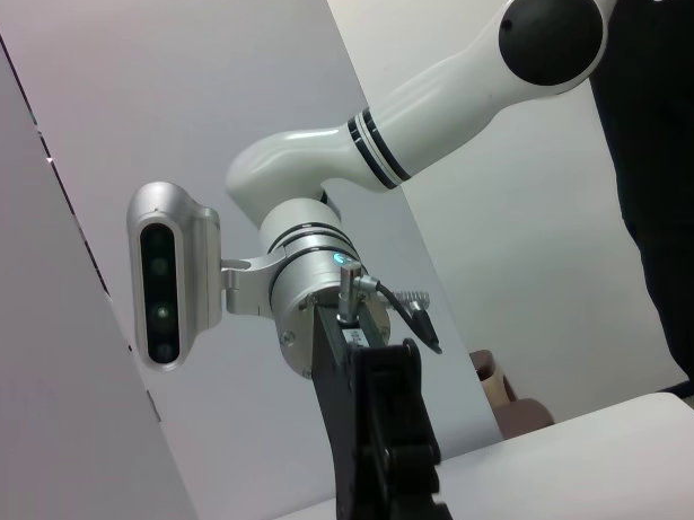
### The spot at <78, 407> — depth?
I'd say 29.2in.

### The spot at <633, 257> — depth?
I'd say 102.1in.

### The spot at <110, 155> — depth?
I'd say 34.4in.

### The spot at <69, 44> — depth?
I'd say 34.3in.

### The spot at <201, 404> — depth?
I'd say 34.8in.

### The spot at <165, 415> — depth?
I'd say 35.0in.

